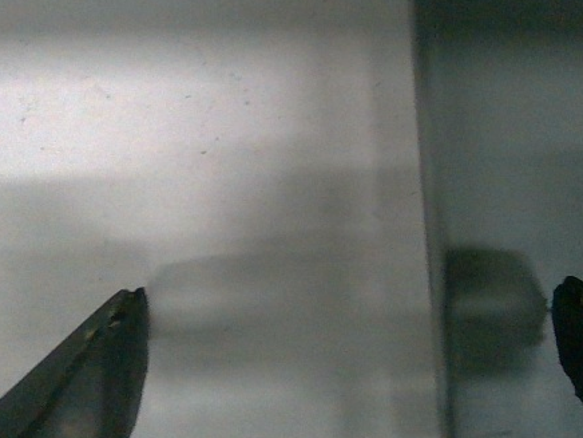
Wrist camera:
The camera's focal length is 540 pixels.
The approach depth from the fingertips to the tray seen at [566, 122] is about 2.4 centimeters.
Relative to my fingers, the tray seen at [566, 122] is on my right.
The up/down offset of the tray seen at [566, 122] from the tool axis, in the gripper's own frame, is 2.7 centimeters up.
